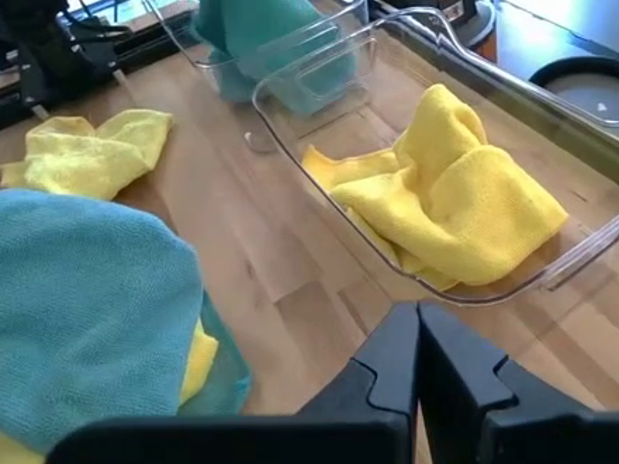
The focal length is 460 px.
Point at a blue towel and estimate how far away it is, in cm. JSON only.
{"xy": [61, 279], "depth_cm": 26.8}
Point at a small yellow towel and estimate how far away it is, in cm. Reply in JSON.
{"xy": [85, 162], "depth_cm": 45.4}
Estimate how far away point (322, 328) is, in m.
0.329
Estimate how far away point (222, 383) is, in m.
0.308
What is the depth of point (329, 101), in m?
0.470
